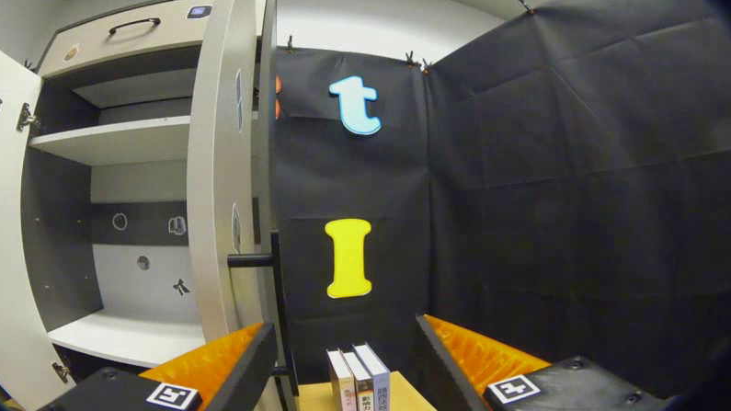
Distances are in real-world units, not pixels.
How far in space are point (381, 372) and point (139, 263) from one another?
2.008ft

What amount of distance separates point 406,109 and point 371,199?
18.81 inches

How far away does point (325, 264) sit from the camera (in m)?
1.04

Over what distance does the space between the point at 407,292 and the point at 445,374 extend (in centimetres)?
109.3

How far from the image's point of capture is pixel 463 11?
168.1 centimetres

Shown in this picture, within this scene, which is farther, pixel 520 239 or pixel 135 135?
pixel 520 239

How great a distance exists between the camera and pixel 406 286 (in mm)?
1129

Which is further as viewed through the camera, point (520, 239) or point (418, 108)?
point (418, 108)

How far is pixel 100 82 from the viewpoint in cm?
37.5

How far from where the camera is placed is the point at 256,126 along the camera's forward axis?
14.73 inches

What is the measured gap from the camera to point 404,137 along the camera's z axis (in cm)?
118.0

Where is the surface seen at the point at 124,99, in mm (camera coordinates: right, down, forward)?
(-609, -302, 513)

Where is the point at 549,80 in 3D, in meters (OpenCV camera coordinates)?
(0.593, -0.428, 0.712)

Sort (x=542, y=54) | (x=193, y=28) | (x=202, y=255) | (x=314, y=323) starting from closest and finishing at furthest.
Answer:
(x=202, y=255) → (x=193, y=28) → (x=542, y=54) → (x=314, y=323)

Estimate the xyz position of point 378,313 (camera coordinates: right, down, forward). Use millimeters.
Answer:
(58, 484, 1084)

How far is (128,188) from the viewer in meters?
0.53

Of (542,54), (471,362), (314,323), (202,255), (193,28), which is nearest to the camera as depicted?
(471,362)

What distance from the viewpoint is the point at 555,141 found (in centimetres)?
72.0

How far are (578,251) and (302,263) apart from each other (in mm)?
898

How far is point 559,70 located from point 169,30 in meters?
1.02

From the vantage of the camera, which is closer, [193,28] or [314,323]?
[193,28]

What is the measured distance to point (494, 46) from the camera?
89.8 centimetres

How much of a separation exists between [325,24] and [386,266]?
138.1 centimetres
